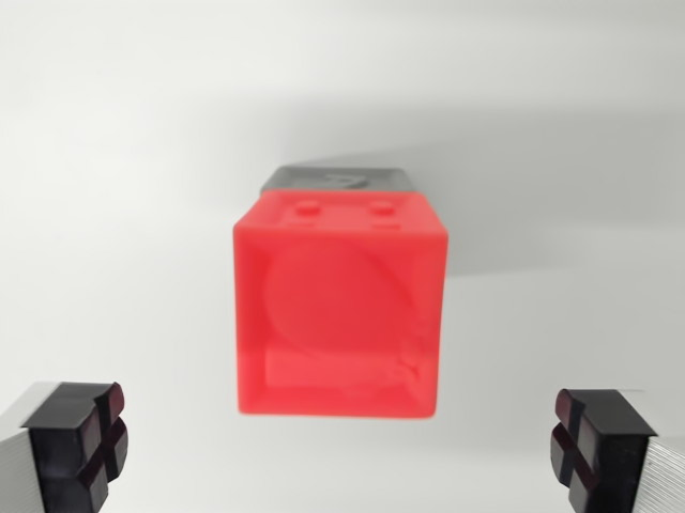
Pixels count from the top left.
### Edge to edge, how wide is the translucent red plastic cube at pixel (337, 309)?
0.054m

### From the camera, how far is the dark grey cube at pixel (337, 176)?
0.220m

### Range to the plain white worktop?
0.234m

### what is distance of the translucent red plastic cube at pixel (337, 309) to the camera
0.143m

